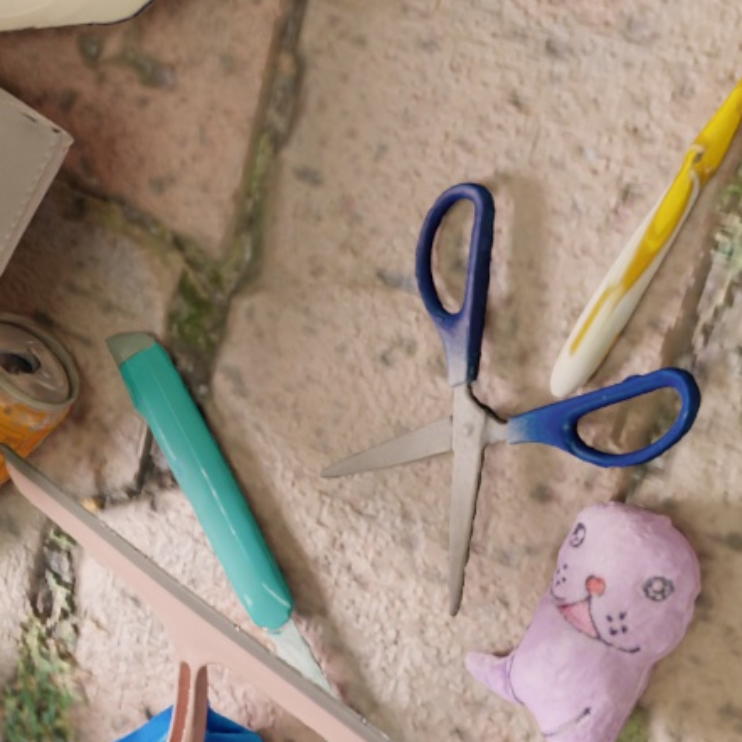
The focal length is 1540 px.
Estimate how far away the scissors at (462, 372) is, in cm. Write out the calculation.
Opposite edges: (434, 200), (677, 444)
True size across the line of sight: about 13.3 cm
Size in the image = sqrt((677 - 434)^2 + (444 - 200)^2) = 344 px
Distance = focal length * true size / size in the image = 1540 * 13.3 / 344 = 59.5 cm
